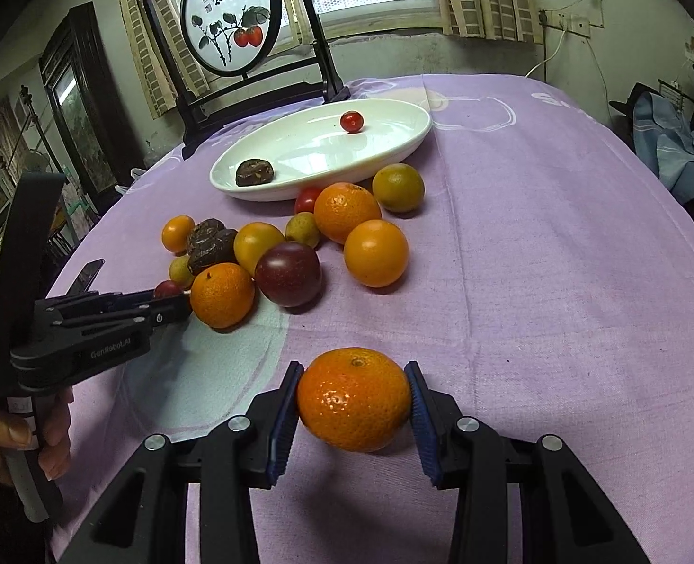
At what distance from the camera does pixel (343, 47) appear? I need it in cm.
Maybe 84.6 centimetres.
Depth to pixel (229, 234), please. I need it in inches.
Maybe 8.0 inches.
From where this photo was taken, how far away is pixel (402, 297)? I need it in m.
The depth is 0.165 metres.
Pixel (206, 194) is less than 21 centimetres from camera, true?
No
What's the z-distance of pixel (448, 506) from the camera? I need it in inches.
Roughly 3.4 inches.
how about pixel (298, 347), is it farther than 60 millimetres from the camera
Yes
